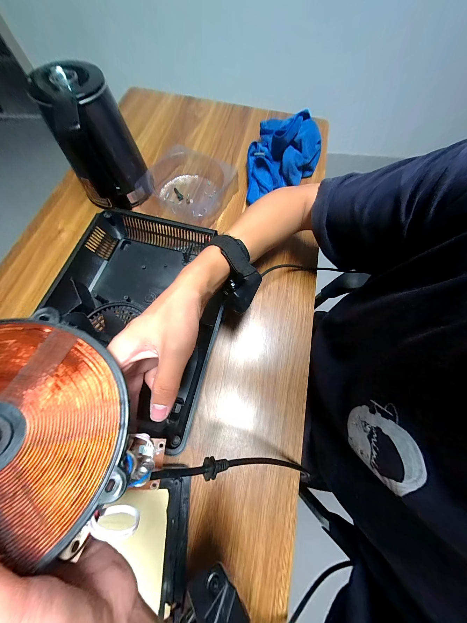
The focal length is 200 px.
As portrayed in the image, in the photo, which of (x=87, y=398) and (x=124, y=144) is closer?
(x=87, y=398)

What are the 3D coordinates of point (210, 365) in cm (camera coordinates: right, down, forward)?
(-3.7, 8.9, 33.2)

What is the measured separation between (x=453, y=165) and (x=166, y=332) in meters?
0.30

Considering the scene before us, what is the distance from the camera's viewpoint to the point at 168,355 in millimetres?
168

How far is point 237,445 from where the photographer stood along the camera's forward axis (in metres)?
0.30

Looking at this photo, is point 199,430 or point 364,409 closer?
point 364,409

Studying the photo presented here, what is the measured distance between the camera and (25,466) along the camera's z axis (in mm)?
127

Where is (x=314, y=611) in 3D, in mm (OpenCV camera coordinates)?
(96, 356, 239)

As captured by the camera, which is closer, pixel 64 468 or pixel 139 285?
pixel 64 468

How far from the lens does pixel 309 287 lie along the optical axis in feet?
1.27

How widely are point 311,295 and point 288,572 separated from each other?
388 millimetres

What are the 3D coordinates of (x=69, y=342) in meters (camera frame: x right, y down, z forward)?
(-0.128, 0.024, 0.157)

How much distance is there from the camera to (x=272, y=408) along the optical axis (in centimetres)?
31.4

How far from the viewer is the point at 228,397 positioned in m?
0.32

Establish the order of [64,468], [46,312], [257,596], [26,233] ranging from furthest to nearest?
[26,233], [257,596], [46,312], [64,468]

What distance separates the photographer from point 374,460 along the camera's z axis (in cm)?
21.2

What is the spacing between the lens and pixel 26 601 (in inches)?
3.85

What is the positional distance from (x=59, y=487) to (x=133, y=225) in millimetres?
388

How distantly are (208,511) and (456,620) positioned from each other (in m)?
0.23

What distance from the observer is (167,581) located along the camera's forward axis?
23.9 cm

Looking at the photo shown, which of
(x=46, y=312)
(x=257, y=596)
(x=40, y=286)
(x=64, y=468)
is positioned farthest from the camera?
(x=40, y=286)

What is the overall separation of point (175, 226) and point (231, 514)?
0.45m

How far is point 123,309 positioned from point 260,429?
295 millimetres
